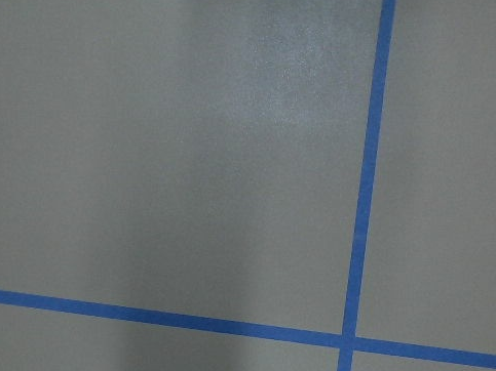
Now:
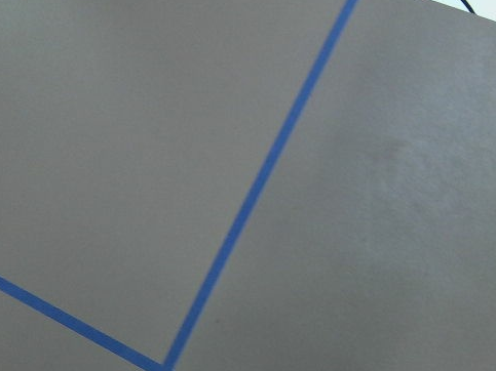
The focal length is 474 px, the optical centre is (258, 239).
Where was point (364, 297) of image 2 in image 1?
[8, 133]
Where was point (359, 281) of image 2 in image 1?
[0, 119]
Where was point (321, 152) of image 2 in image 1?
out of view
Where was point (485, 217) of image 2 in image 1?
[103, 15]
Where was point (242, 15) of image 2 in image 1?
out of view
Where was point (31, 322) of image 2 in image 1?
out of view
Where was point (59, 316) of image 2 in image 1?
out of view
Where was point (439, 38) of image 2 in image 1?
out of view
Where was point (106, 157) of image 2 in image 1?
out of view
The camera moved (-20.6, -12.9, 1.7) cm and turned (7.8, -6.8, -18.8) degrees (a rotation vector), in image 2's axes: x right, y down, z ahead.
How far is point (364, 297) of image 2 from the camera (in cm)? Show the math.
Match in image 1: (8, 133)
Lens distortion: small
With the camera's turn undone = (8, 133) rotated by (-7.8, 6.8, 18.8) degrees = (114, 142)
Parallax in x = 114 - 364 = -250 px
Pixels from centre = 114 - 258 = -144 px
Depth = (focal length · move right - pixels from centre · move ahead) / parallax = (474 · (-20.6) - (-144) · 1.7) / (-250) = (-9764.4 - (-244.8)) / (-250) = -9519.6 / (-250) = 38.1 cm
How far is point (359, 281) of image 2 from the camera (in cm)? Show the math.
Match in image 1: (0, 119)
Lens distortion: small
With the camera's turn undone = (0, 119) rotated by (-7.8, 6.8, 18.8) degrees = (112, 128)
Parallax in x = 112 - 359 = -247 px
Pixels from centre = 112 - 258 = -146 px
Depth = (focal length · move right - pixels from centre · move ahead) / parallax = (474 · (-20.6) - (-146) · 1.7) / (-247) = (-9764.4 - (-248.2)) / (-247) = -9516.2 / (-247) = 38.5 cm
